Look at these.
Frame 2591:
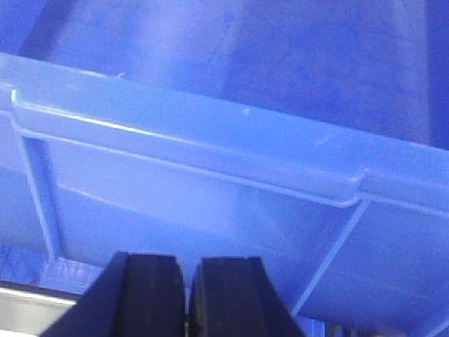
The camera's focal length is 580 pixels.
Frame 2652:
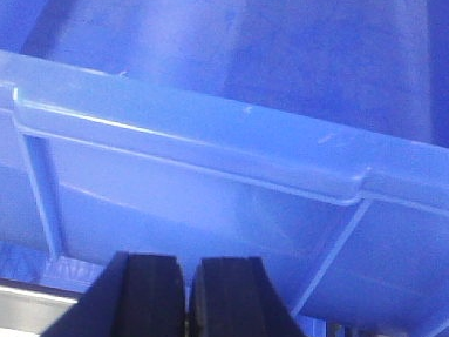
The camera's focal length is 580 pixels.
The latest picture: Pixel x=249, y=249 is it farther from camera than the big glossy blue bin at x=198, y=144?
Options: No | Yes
Yes
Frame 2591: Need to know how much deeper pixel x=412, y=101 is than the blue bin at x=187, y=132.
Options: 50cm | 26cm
26cm
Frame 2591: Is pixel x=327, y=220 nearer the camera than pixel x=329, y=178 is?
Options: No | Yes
No
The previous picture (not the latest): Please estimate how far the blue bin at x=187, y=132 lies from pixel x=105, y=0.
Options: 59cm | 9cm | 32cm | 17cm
32cm
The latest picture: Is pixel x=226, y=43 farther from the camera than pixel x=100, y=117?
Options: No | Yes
Yes
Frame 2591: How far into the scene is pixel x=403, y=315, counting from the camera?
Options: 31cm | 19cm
31cm
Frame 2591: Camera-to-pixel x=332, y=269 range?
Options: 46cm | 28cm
28cm
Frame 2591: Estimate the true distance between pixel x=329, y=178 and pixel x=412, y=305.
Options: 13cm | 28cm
13cm
